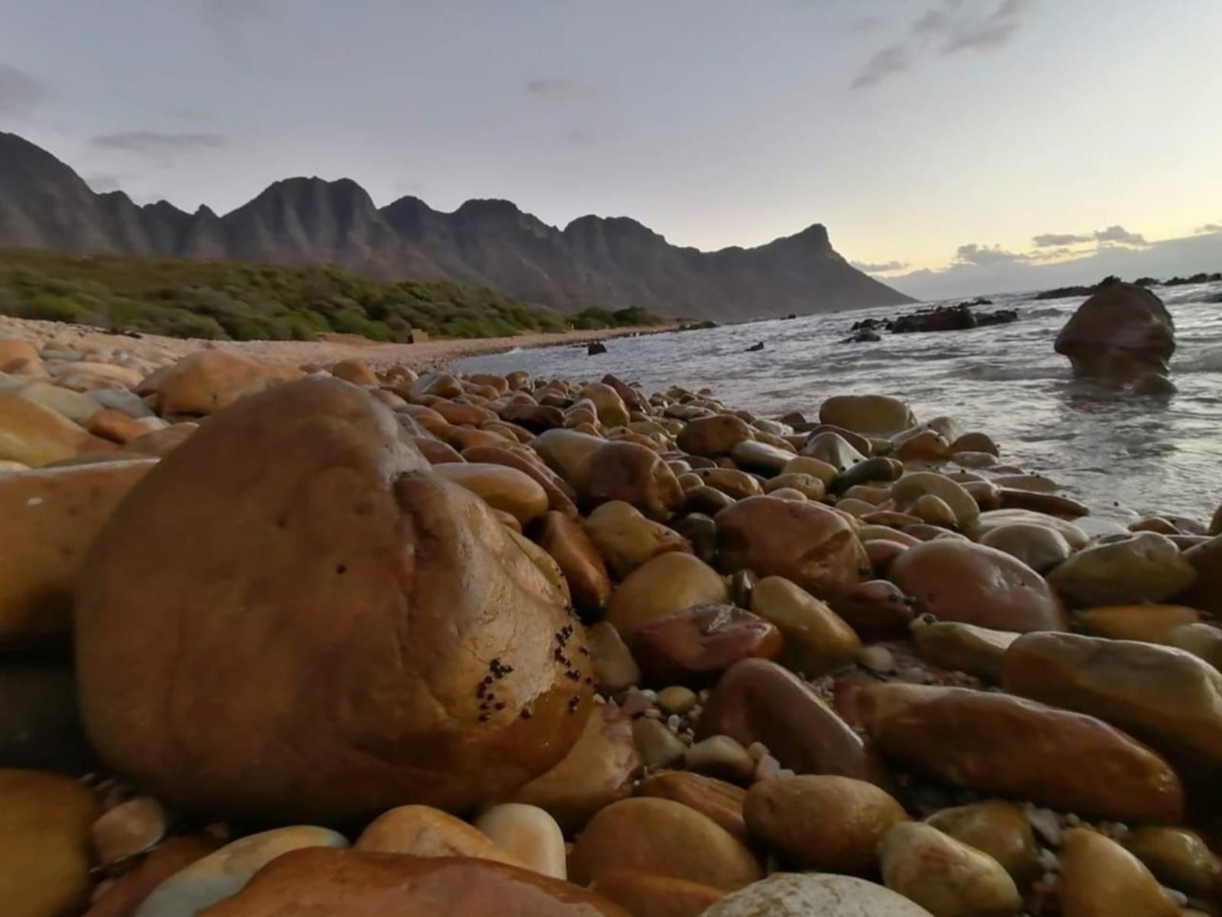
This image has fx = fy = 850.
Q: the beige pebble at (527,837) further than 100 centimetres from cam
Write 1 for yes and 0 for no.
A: 0
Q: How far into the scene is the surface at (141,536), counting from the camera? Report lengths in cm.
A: Approx. 56.5 centimetres
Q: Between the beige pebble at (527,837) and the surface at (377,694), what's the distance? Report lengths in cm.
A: Approx. 13.7 centimetres
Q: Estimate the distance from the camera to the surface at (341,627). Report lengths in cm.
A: Approx. 53.6 centimetres
